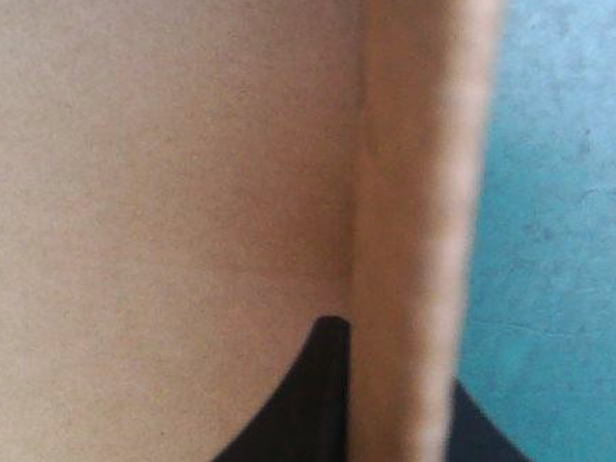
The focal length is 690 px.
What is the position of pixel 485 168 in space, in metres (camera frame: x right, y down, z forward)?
(0.037, -0.013, 0.141)

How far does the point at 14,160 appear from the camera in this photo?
152 millimetres

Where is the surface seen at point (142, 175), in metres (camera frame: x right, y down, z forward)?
(-0.035, -0.012, 0.150)

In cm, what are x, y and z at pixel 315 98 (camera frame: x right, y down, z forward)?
(0.2, -2.7, 13.8)

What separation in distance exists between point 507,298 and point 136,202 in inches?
3.29

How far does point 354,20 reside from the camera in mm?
132

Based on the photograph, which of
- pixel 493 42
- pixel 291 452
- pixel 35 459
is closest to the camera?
pixel 291 452

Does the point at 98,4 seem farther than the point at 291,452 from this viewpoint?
Yes

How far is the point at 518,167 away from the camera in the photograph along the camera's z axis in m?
0.14

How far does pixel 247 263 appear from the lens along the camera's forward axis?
0.505ft

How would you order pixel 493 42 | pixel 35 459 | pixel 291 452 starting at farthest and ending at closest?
pixel 35 459, pixel 493 42, pixel 291 452

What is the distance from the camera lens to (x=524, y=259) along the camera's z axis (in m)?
0.15

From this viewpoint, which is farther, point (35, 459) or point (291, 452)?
point (35, 459)

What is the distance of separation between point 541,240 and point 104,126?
95 millimetres

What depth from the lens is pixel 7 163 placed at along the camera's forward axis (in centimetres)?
15.2

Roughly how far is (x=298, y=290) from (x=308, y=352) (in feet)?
0.17

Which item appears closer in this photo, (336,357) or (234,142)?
(336,357)

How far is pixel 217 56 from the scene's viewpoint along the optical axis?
0.14 metres

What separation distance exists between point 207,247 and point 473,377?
0.221ft

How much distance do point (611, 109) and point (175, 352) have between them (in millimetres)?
109

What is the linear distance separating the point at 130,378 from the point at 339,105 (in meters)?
0.08

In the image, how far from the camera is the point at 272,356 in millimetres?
162

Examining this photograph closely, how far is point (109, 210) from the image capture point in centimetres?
15.4
